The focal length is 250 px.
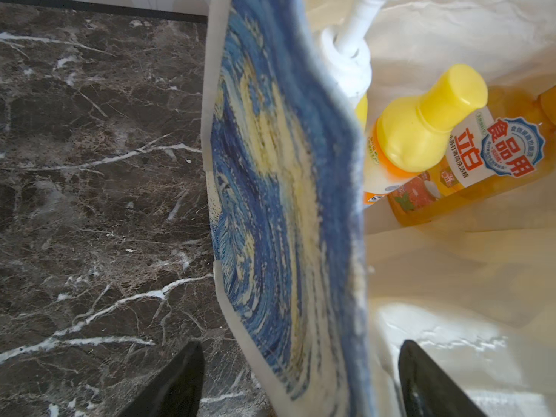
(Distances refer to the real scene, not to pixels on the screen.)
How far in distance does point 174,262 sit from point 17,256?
14.6 cm

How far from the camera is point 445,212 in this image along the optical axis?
1.046 ft

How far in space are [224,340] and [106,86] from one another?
33.3cm

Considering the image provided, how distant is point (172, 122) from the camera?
35.3 centimetres

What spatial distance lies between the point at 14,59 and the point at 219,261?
340 mm

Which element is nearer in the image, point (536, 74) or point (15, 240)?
point (536, 74)

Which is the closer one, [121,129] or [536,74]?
[536,74]

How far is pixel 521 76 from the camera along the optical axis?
0.21m

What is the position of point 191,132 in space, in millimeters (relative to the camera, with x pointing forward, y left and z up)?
(355, 115, 96)

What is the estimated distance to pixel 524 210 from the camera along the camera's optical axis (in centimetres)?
26.6

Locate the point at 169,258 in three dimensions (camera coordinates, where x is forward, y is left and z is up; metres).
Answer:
(0.305, 0.124, -0.054)

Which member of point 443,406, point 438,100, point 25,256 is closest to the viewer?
point 443,406

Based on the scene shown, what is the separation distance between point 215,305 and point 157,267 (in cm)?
7.6

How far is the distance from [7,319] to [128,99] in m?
0.26

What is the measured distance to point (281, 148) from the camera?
0.270 feet

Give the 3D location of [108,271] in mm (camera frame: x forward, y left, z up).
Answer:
(290, 180, -64)

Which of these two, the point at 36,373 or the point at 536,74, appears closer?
the point at 536,74

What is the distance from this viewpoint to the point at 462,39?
17.9 cm

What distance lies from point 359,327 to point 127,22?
0.48 meters

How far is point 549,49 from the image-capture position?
7.25 inches

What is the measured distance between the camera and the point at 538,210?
0.25 metres

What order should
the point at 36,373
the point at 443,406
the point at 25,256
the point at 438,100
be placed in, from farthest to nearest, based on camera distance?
the point at 25,256, the point at 36,373, the point at 438,100, the point at 443,406

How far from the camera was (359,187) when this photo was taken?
5.3cm
